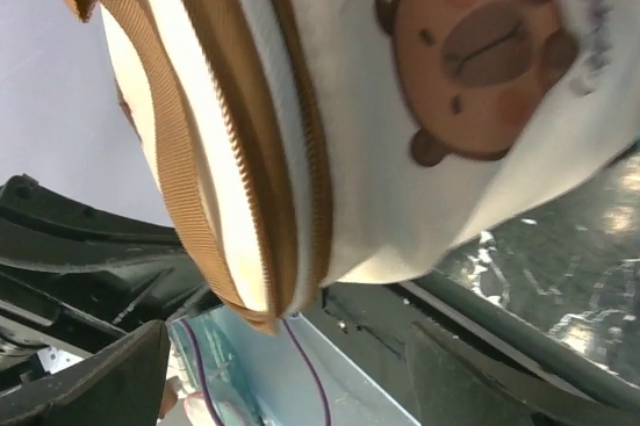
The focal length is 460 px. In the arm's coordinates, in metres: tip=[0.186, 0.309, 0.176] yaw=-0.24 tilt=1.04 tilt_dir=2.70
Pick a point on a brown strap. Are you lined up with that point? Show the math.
Brown strap: at (158, 63)
Where the gripper would land if it went straight down: (581, 196)
Offset right in the image ~ -0.039 m
Offset up in the image ~ 0.076 m
Image right, in the arm's axes = (cos(yaw), sin(yaw)) = (cos(-0.24), sin(-0.24)) = (0.971, -0.238)
Image up, in the arm's axes = (-sin(yaw), cos(yaw)) = (0.238, 0.971)
Move = offset right * image right + offset up * image up = -0.039 * (0.971, -0.238) + 0.076 * (0.238, 0.971) = (-0.020, 0.083) m
Target = tip + move = (0.186, 0.309) + (-0.020, 0.083) = (0.166, 0.392) m
Length of the move = sqrt((-0.020)**2 + 0.083**2) = 0.085 m
Lined up (within 0.02 m)? 0.085 >= 0.02, so no
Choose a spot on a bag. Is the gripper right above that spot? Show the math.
Bag: at (336, 132)
Where the gripper would land if it went straight down: (581, 196)
Offset right in the image ~ -0.001 m
Offset up in the image ~ 0.063 m
Image right, in the arm's axes = (cos(yaw), sin(yaw)) = (cos(-0.24), sin(-0.24)) = (0.971, -0.238)
Image up, in the arm's axes = (-sin(yaw), cos(yaw)) = (0.238, 0.971)
Move = offset right * image right + offset up * image up = -0.001 * (0.971, -0.238) + 0.063 * (0.238, 0.971) = (0.014, 0.061) m
Target = tip + move = (0.186, 0.309) + (0.014, 0.061) = (0.200, 0.370) m
Length of the move = sqrt(0.014**2 + 0.061**2) = 0.063 m
Lined up (within 0.02 m)? 0.063 >= 0.02, so no
